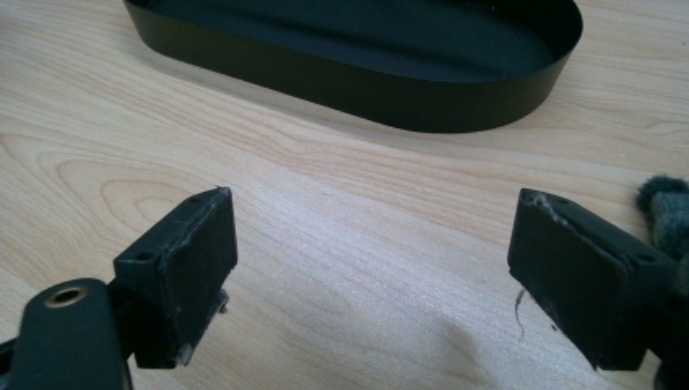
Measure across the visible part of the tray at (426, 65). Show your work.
Real size: about 19.9 cm
Opposite edges: (199, 66), (563, 66)
Size in the image = 563 - 199 = 364 px
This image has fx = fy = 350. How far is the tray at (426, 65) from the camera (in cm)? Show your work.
Distance = focal length * real size / size in the image = 350 * 19.9 / 364 = 19.1 cm
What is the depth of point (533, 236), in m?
0.08
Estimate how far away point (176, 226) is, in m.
0.07
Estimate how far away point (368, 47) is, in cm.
22.1
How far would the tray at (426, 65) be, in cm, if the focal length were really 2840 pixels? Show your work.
Distance = focal length * real size / size in the image = 2840 * 19.9 / 364 = 155.3 cm
